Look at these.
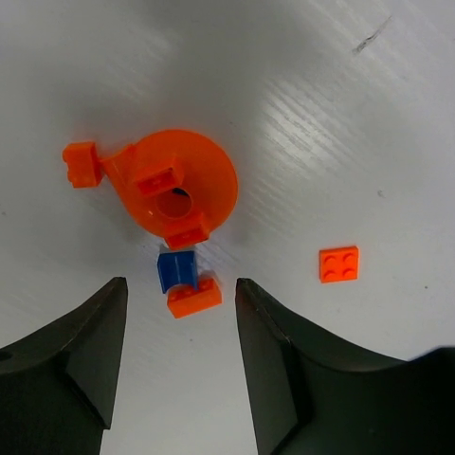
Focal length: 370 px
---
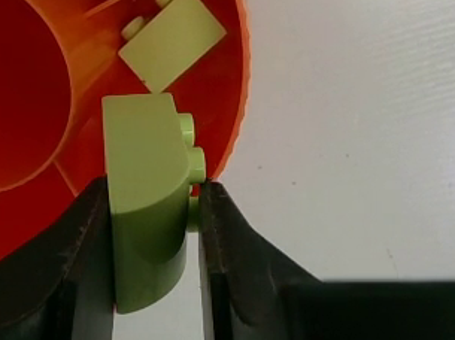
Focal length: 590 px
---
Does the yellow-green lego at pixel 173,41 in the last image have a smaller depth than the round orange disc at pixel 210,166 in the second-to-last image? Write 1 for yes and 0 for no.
0
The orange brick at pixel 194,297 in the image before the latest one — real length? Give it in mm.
25
